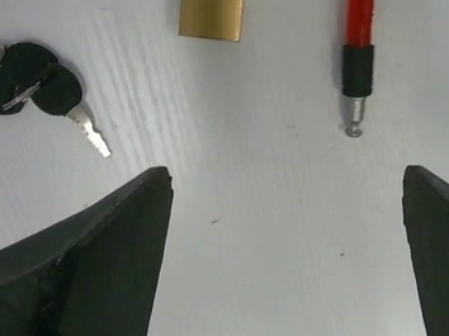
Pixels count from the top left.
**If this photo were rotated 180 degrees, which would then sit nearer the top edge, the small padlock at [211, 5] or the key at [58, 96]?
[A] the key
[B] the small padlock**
[A]

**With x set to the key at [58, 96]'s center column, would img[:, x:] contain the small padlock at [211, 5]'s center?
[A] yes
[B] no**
[A]

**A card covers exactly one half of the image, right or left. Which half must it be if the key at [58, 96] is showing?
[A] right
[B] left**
[A]

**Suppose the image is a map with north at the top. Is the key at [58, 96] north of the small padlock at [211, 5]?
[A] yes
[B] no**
[B]

